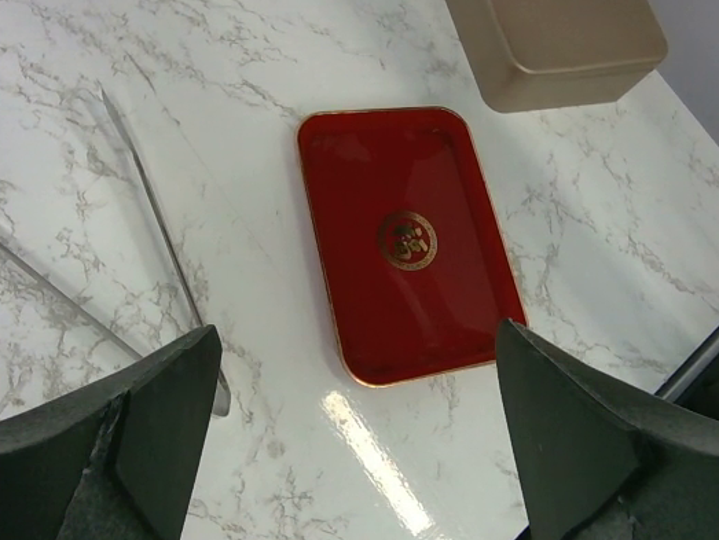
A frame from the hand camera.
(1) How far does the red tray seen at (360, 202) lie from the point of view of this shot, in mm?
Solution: 471 mm.
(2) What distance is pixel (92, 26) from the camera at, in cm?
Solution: 45.9 cm.
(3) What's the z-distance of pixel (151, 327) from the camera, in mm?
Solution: 397 mm.
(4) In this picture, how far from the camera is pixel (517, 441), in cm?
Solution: 12.8 cm.
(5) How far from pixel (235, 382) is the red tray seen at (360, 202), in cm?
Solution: 18.4 cm.
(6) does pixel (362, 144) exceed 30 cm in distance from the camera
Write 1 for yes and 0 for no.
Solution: 1
